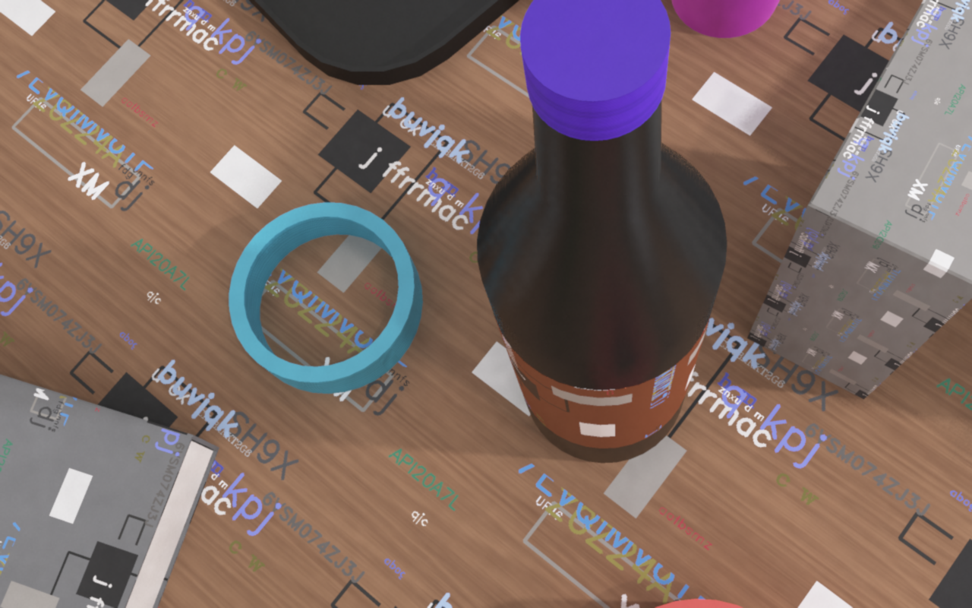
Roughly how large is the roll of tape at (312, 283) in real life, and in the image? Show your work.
Actual span ≈ 9.4 cm
Edge pixels: (260, 231), (394, 365)
Span in pixels = √((394 - 260)² + (365 - 231)²) = 190 px
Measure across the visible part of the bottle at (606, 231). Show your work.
Actual span ≈ 7.3 cm
Edge pixels: (478, 231), (725, 231)
Span in pixels = 725 - 478 = 247 px
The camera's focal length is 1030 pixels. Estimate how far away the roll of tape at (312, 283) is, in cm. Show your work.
Distance = focal length × actual span / span in pixels = 1030 × 9.4 / 190 = 51.0 cm
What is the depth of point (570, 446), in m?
0.457
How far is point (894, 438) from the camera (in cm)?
46.9
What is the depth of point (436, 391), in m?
0.500
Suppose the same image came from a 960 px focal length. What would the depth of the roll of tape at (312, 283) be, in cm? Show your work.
Distance = focal length × actual span / span in pixels = 960 × 9.4 / 190 = 47.5 cm
